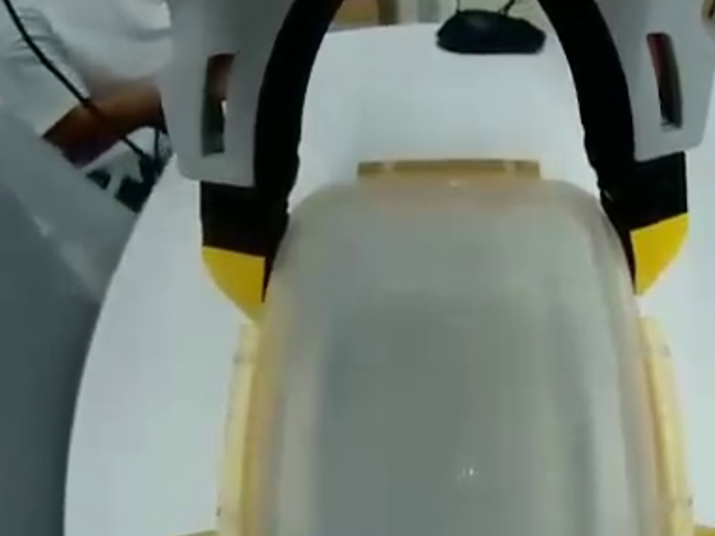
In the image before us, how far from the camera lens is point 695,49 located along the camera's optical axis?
2.16 inches

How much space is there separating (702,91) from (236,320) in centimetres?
21.1

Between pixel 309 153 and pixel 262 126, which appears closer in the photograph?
pixel 262 126

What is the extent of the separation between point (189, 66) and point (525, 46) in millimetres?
336

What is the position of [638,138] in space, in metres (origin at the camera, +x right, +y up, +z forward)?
(0.063, 0.035, 0.075)

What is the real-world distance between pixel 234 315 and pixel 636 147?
0.190 m

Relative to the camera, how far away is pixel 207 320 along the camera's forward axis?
206 millimetres

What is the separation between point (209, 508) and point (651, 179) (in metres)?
0.210

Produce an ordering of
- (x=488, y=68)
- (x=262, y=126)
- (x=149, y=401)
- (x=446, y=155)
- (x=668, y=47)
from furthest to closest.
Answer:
1. (x=488, y=68)
2. (x=446, y=155)
3. (x=149, y=401)
4. (x=262, y=126)
5. (x=668, y=47)

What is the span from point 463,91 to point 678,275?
20.6cm

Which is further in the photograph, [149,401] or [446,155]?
[446,155]

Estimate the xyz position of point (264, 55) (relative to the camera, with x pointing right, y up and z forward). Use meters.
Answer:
(-0.023, 0.047, 0.078)

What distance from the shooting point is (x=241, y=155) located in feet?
0.323

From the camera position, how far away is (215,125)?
0.096 meters

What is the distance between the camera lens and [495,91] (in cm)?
27.9

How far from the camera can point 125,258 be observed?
0.255 metres

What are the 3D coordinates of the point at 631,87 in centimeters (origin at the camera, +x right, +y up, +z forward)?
(5.6, 4.4, 6.7)

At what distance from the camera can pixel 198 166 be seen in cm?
10.1

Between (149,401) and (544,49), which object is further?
(544,49)

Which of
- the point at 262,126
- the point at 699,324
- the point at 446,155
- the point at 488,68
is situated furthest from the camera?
the point at 488,68

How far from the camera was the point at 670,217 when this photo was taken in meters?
0.089

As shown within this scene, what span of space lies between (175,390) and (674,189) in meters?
0.226

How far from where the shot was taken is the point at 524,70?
297 mm
